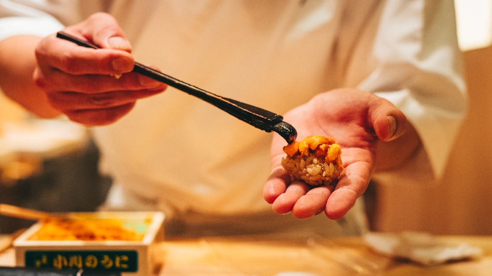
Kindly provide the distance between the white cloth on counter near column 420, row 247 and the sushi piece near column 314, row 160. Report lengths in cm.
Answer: 20.0 centimetres
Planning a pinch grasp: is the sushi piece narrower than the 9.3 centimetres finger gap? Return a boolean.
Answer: true
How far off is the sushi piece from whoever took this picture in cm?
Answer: 49.3 centimetres
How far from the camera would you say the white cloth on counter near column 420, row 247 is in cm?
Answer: 62.5 centimetres
